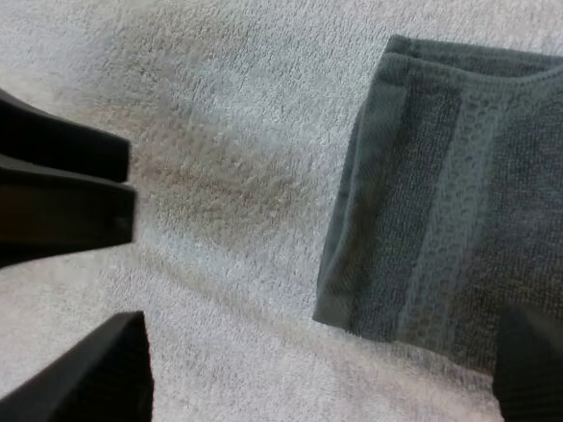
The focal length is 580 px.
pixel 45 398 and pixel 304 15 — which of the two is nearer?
pixel 45 398

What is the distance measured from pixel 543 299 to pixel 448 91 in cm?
11.4

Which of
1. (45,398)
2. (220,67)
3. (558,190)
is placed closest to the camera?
(45,398)

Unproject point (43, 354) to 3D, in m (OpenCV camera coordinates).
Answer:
(-0.170, 0.103, 0.424)

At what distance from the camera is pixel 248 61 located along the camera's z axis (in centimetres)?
38.2

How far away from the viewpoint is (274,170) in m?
0.36

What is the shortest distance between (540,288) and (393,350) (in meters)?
0.08

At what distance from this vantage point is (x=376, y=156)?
308 mm

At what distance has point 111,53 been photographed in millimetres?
442

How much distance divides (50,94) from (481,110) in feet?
1.09

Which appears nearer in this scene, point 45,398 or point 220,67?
point 45,398

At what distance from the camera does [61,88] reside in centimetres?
46.1

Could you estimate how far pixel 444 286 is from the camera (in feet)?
0.94

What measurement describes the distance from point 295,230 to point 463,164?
0.341ft

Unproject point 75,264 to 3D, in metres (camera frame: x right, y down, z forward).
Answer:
(-0.148, 0.039, 0.424)

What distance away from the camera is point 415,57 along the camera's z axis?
0.32 metres

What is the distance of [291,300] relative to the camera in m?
0.34

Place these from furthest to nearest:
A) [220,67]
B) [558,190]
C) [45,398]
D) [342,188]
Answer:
[220,67], [342,188], [558,190], [45,398]

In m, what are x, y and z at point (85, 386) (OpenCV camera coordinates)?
(-0.027, 0.025, 0.082)

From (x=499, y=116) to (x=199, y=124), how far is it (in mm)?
192

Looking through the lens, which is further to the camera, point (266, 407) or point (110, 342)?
point (266, 407)

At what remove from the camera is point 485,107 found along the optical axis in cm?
29.6

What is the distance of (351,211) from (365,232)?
13mm
